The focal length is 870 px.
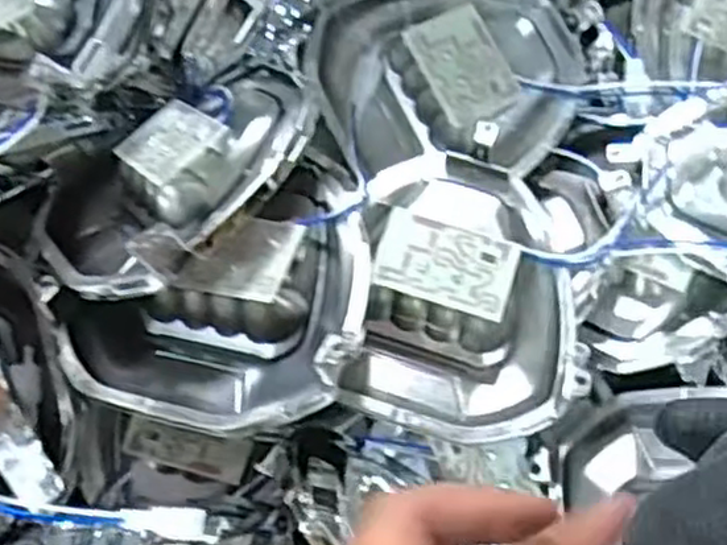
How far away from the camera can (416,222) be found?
39.3 cm

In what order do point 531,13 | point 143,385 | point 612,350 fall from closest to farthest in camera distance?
point 143,385 < point 612,350 < point 531,13

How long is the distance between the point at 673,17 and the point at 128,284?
1.194 feet

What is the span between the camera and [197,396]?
360mm

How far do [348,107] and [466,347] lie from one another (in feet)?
0.464

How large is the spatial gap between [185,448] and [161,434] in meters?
0.013

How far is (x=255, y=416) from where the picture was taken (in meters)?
0.338

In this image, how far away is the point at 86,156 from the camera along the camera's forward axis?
0.448 metres

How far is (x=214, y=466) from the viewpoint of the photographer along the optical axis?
439 mm

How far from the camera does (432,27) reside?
442mm

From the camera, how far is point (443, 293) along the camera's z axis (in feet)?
1.238

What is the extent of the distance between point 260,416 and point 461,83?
20.2 cm

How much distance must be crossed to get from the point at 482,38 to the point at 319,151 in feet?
0.332

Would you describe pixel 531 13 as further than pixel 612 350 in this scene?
Yes

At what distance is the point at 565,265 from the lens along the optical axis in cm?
39.9

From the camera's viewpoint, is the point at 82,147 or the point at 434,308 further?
the point at 82,147

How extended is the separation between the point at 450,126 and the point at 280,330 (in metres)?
0.142

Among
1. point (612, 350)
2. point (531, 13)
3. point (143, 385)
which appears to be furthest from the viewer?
point (531, 13)

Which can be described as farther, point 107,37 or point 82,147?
point 82,147

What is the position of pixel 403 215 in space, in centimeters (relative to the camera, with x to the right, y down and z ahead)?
(1.8, -2.6, 39.5)

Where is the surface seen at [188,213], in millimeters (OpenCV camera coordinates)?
(-75, -25, 374)

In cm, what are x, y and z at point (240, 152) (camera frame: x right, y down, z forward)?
(-5.3, -5.2, 38.1)

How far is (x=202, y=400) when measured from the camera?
1.174 feet
